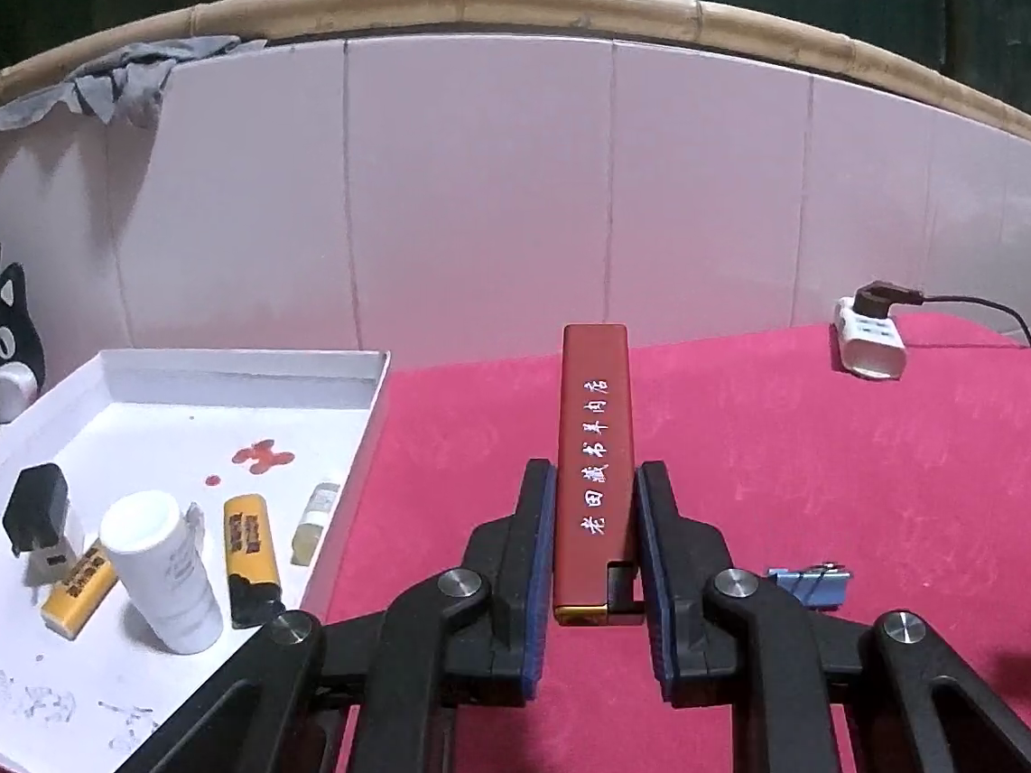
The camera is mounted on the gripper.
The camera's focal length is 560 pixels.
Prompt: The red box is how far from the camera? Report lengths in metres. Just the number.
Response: 0.114

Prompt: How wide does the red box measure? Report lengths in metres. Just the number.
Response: 0.016

